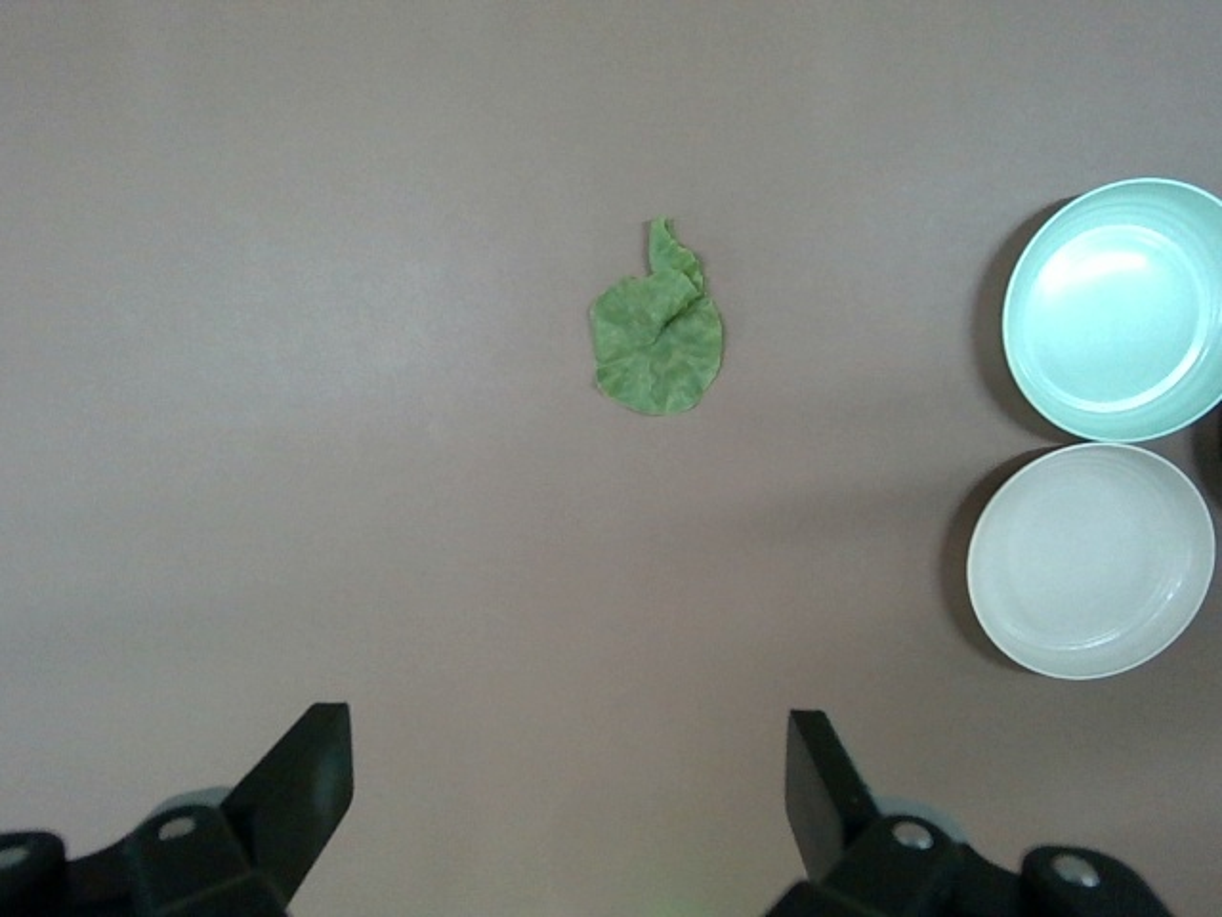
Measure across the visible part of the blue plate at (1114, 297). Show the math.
Real size ≈ 19.4 cm
Opposite edges: (1112, 184), (1112, 440)
Size in the image = 440 − 184 = 256 px
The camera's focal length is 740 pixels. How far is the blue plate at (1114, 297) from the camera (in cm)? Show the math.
Depth = focal length × real size ÷ size in the image = 740 × 19.4 ÷ 256 = 56.1 cm
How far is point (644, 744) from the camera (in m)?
0.648
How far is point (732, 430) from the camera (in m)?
0.603
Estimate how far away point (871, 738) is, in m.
0.644
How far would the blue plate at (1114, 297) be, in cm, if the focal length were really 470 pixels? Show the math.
Depth = focal length × real size ÷ size in the image = 470 × 19.4 ÷ 256 = 35.6 cm
